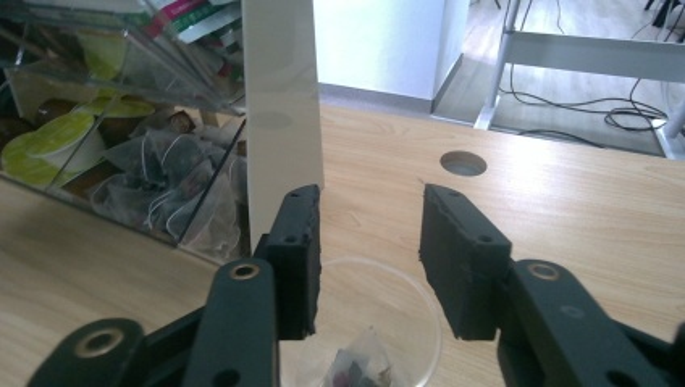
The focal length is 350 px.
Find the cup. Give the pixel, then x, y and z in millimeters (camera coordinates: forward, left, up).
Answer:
[380,321], at (244, -27, -90)

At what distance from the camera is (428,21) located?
64.41 inches

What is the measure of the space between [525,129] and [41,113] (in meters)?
1.787

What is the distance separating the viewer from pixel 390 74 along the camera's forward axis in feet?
6.104

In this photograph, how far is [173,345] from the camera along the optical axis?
0.062 m

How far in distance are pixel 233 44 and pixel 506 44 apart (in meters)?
1.679

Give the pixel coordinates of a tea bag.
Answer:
(361, 371)

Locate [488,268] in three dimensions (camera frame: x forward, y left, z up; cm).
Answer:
(7.4, -3.1, -1.6)

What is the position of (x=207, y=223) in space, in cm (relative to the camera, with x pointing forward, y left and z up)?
(22.3, 8.5, -1.9)

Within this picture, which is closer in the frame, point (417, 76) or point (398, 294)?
point (398, 294)

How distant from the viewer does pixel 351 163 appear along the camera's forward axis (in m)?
0.395

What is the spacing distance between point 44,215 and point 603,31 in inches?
130.98

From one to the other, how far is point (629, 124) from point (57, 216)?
7.140 feet

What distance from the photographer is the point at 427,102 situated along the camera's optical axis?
5.968 feet

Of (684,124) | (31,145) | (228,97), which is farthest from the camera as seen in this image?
(684,124)

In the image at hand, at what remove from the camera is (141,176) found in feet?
0.918

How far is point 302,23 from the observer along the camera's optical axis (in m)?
0.252

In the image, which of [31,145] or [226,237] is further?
[31,145]

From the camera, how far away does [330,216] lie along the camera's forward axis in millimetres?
329
